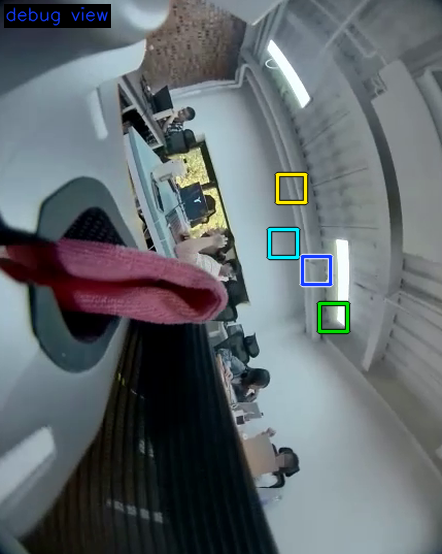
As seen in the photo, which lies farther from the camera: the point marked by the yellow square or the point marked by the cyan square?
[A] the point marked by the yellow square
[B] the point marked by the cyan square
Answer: B
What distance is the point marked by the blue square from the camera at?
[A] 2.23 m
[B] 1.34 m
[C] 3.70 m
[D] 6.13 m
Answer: A
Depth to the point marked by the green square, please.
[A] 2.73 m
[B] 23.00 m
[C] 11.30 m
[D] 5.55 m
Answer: A
